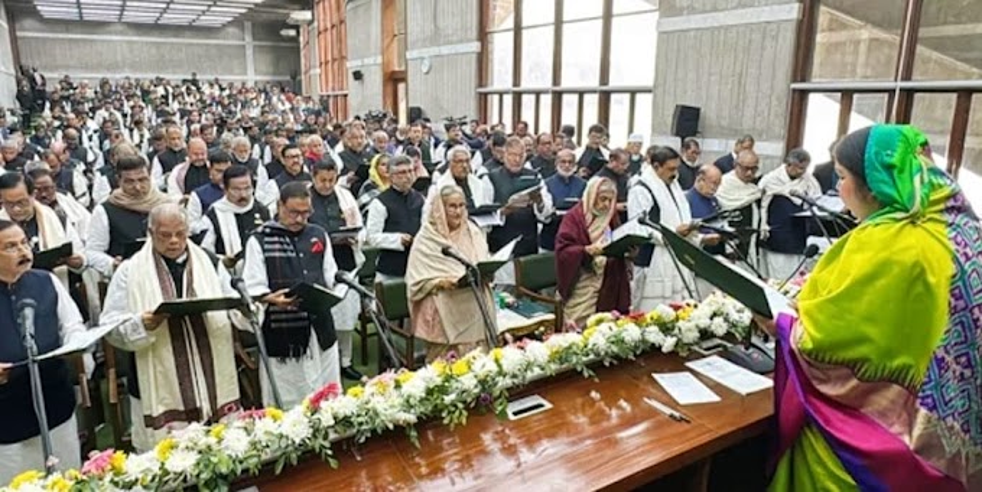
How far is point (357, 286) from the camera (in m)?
2.67
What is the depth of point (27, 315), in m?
2.18
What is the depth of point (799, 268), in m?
4.64
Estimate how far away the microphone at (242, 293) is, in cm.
256.7
